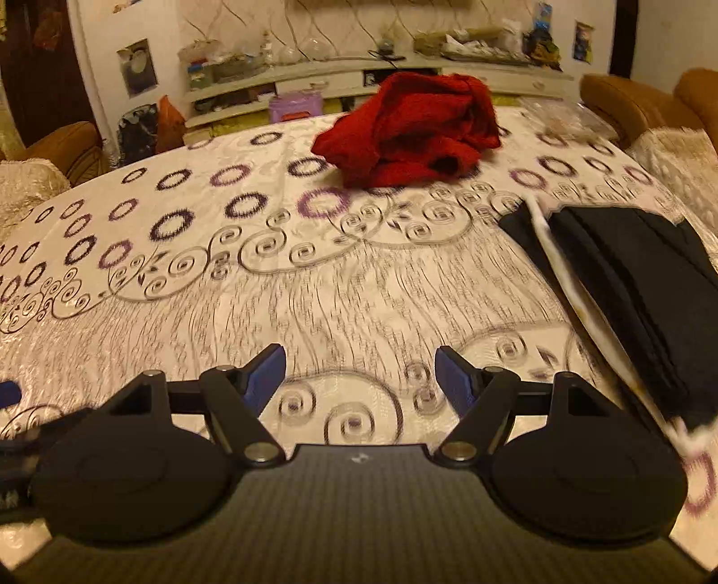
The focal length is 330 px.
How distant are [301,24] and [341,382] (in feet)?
6.969

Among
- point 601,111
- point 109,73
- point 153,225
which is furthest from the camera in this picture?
point 109,73

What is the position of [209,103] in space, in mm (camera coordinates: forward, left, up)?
(1603, 880, 1000)

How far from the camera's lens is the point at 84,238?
39.6 cm

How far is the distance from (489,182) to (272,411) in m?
0.372

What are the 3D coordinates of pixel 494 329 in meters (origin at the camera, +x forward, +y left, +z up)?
(0.250, -0.106, -0.042)

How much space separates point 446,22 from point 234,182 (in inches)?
82.02

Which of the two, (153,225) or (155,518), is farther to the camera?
(153,225)

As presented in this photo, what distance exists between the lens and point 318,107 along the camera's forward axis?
1466 mm

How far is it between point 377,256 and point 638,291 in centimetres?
23.1

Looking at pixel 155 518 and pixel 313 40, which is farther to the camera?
pixel 313 40

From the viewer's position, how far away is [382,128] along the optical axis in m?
0.375

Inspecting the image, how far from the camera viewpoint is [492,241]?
323 mm

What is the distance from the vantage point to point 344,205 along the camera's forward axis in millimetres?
381

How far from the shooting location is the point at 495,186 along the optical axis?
1.309ft

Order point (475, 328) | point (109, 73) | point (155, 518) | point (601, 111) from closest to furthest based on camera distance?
point (155, 518) → point (475, 328) → point (601, 111) → point (109, 73)

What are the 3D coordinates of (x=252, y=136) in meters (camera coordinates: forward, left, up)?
(0.574, 0.207, 0.265)

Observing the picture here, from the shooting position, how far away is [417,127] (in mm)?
396

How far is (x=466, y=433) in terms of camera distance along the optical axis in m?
0.062

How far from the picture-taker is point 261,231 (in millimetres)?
357

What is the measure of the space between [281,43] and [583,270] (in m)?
2.109

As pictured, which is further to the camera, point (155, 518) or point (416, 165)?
point (416, 165)

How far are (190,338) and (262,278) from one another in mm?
88
